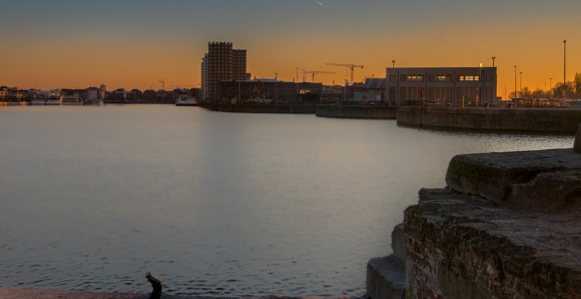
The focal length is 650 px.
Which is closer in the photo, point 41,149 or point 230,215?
point 230,215

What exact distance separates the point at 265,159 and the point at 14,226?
74.0 ft

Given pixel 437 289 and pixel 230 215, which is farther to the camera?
pixel 230 215

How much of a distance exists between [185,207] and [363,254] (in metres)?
8.11

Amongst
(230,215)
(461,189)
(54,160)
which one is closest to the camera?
(461,189)

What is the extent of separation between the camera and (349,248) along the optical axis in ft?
43.5

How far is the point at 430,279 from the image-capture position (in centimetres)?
512

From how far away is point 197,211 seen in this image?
1840 centimetres

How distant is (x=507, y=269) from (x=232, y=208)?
51.4 feet

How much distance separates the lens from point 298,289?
10108 mm

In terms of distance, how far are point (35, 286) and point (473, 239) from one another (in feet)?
28.3

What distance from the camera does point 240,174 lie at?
96.2 ft

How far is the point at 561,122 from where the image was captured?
58.1 m

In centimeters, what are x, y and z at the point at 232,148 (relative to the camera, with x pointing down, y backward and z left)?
(3, -4615, 393)

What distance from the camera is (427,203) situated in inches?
237

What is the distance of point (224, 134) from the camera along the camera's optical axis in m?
64.4

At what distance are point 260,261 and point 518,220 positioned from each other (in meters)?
7.93

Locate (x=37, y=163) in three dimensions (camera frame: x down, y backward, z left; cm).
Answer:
(76, -3278, 1229)

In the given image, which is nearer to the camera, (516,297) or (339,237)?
(516,297)

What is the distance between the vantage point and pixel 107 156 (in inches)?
1484

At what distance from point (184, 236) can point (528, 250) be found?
38.9ft

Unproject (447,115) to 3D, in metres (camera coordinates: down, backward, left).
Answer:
(-3.55, -67.71, -16.78)

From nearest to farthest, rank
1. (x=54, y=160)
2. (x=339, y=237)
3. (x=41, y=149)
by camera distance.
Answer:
(x=339, y=237)
(x=54, y=160)
(x=41, y=149)
